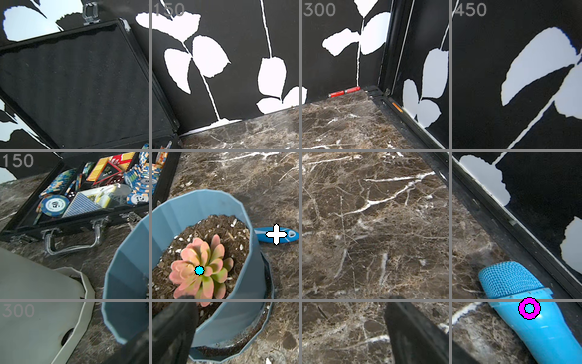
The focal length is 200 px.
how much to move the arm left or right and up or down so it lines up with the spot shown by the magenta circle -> 22.4 cm right, then 9.1 cm down
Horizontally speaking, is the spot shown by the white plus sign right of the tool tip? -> No
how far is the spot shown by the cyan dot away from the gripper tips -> About 13.5 cm
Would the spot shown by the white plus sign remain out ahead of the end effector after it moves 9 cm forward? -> Yes
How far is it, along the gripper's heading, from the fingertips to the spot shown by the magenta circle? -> About 6.2 cm
